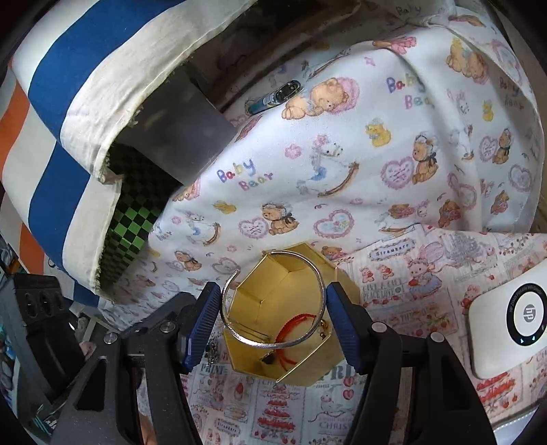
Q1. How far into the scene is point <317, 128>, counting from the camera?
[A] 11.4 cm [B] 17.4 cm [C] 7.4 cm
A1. [A] 11.4 cm

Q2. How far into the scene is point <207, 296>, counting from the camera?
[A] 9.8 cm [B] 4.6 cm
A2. [A] 9.8 cm

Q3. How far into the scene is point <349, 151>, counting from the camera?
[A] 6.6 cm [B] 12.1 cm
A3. [B] 12.1 cm

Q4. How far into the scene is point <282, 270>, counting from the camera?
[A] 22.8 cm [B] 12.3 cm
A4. [A] 22.8 cm

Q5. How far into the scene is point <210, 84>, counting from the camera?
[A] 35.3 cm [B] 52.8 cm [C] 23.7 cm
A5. [C] 23.7 cm

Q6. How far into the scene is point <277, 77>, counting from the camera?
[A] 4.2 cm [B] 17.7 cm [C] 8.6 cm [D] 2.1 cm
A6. [B] 17.7 cm

